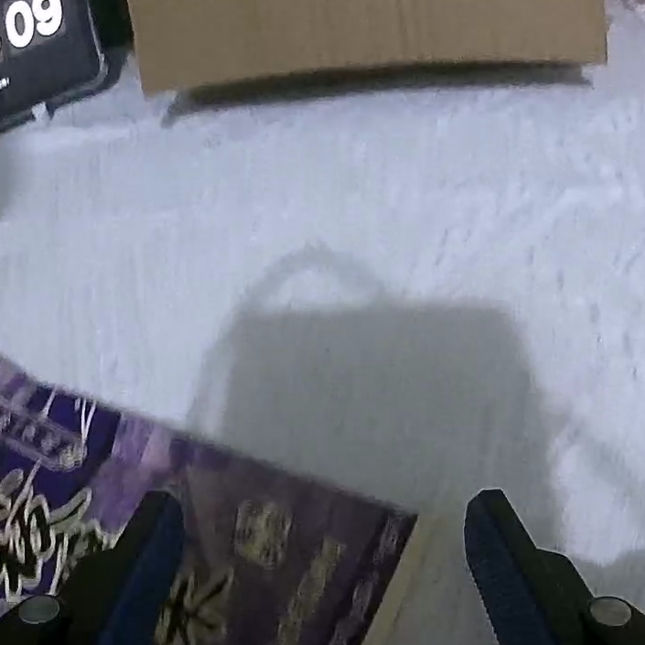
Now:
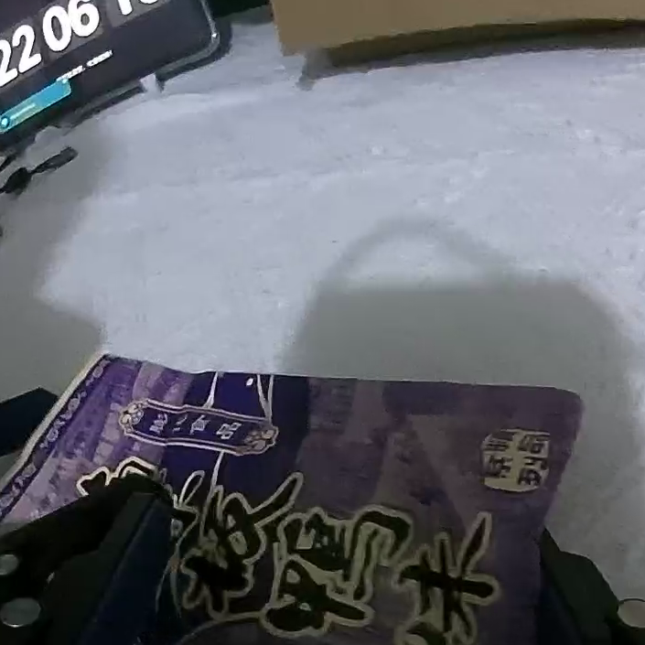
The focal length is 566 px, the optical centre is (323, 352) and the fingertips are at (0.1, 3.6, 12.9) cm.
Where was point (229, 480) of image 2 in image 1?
[39, 485]
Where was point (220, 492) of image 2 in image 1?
[30, 494]
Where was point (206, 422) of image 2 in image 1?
[35, 430]
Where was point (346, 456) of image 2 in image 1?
[129, 486]
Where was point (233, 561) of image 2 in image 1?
[30, 555]
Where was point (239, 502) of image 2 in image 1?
[42, 506]
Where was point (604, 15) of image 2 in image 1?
[444, 57]
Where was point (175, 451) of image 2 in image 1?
[7, 450]
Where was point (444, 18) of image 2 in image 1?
[291, 62]
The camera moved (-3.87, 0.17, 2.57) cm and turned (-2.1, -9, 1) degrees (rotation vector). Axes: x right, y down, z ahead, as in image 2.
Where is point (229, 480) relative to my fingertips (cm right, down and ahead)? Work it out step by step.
Match in image 1: (39, 485)
Lens distortion: too large to triangulate
Estimated depth ≈ 14.0 cm
Right of the camera ≈ -2.4 cm
Down from the camera ≈ 3.3 cm
From the fingertips = (right, down, depth) - fingertips = (-2.4, 3.3, 14.0) - (0.1, 3.6, 12.9) = (-2.5, -0.3, 1.1) cm
Between the fingers? maybe
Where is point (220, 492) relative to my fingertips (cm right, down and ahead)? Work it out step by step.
Match in image 1: (30, 494)
Lens distortion: too large to triangulate
Estimated depth ≈ 13.8 cm
Right of the camera = (x - centre x) × depth / focal length = (220 - 323) × 13.8 / 566 = -2.5 cm
Down from the camera = (y - centre y) × depth / focal length = (492 - 352) × 13.8 / 566 = 3.4 cm
From the fingertips = (right, down, depth) - fingertips = (-2.5, 3.4, 13.8) - (0.1, 3.6, 12.9) = (-2.6, -0.2, 0.9) cm
Between the fingers? maybe
